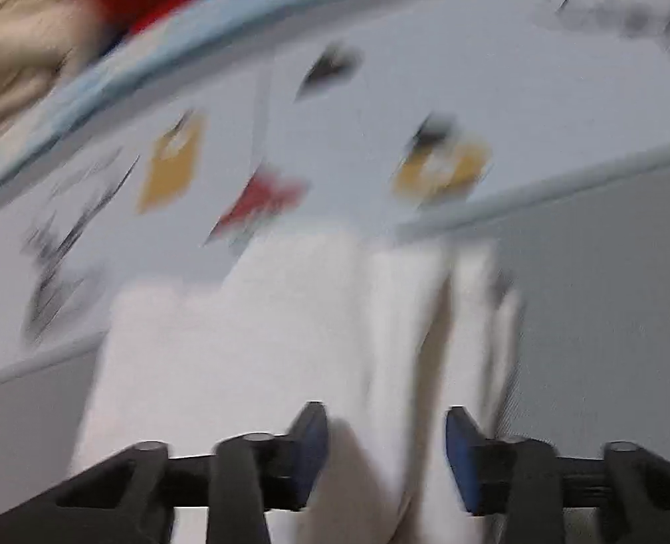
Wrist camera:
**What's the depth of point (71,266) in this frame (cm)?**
44.6 cm

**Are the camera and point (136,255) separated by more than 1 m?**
no

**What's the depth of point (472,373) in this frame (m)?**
0.187 m

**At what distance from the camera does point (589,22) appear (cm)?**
34.9 cm

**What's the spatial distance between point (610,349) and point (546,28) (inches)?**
11.6 in

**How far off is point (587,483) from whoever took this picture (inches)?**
2.9 in

